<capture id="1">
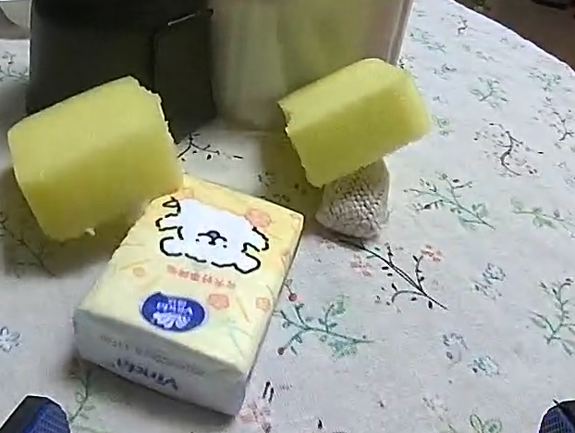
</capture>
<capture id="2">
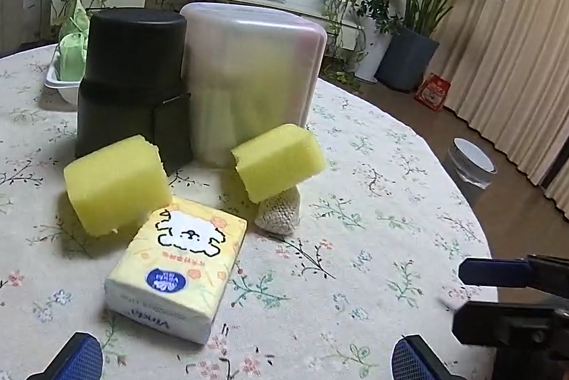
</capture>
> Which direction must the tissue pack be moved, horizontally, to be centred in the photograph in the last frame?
Right
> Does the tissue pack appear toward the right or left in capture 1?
Left
